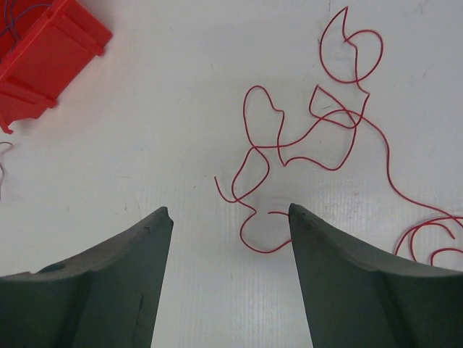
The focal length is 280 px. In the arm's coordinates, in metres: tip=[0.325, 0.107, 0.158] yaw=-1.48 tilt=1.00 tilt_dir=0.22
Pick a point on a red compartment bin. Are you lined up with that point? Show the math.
Red compartment bin: at (51, 38)
Going straight down, the gripper lands at: (260, 209)
Gap right in the image ≈ -0.203 m
Gap up in the image ≈ 0.172 m
Image right, in the arm's axes = (cos(yaw), sin(yaw)) = (cos(-1.48), sin(-1.48)) = (0.091, -0.996)
Image up, in the arm's axes = (-sin(yaw), cos(yaw)) = (0.996, 0.091)
Move = gap right × image right + gap up × image up = -0.203 × (0.091, -0.996) + 0.172 × (0.996, 0.091) = (0.153, 0.218) m
Target = tip + move = (0.325, 0.107) + (0.153, 0.218) = (0.478, 0.325) m
Length of the move = √(0.153² + 0.218²) = 0.266 m
Lined up (within 0.02 m)? 0.266 ≥ 0.02, so no
